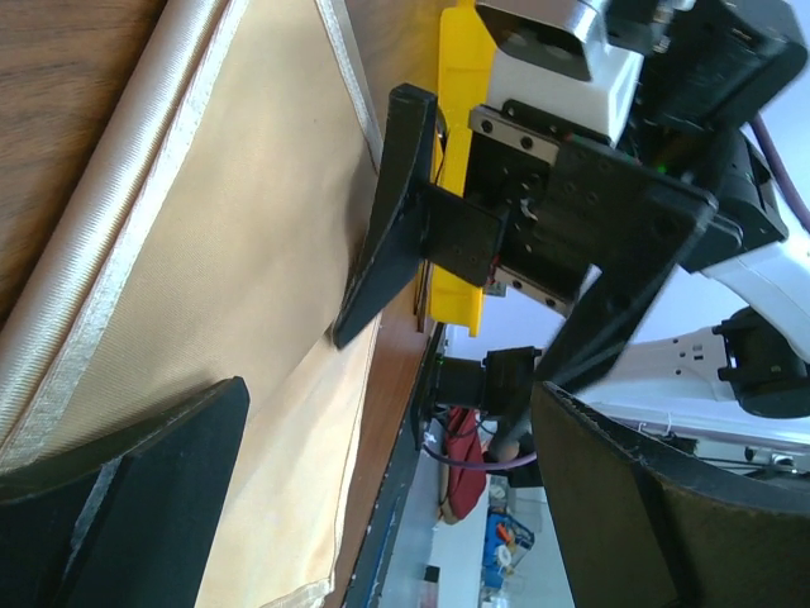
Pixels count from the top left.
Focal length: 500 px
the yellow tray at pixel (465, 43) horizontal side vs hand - right
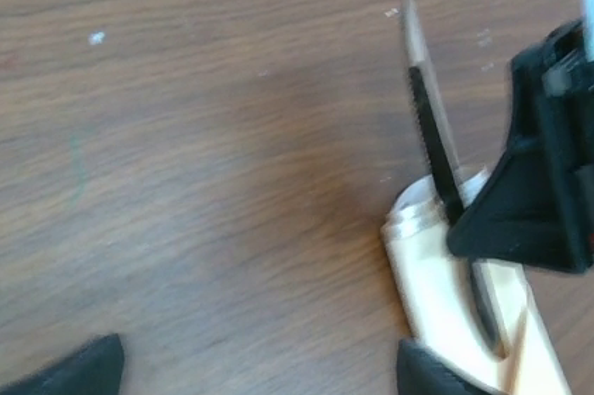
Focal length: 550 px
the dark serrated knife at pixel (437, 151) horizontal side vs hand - right
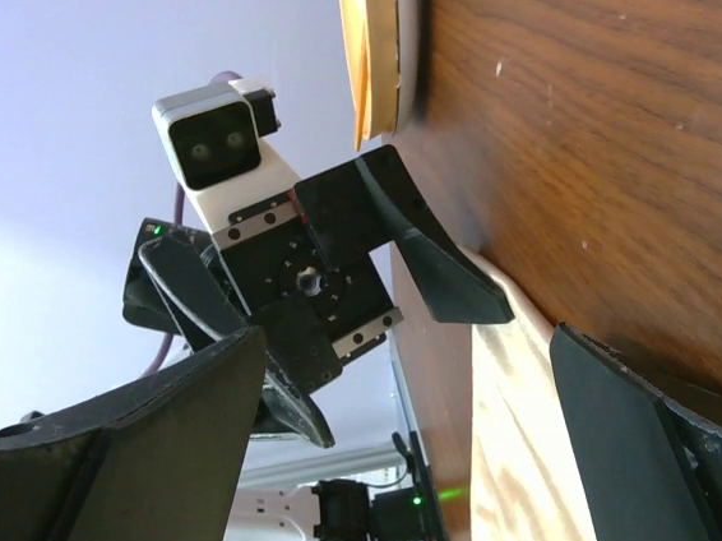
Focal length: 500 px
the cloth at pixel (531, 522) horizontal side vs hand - right
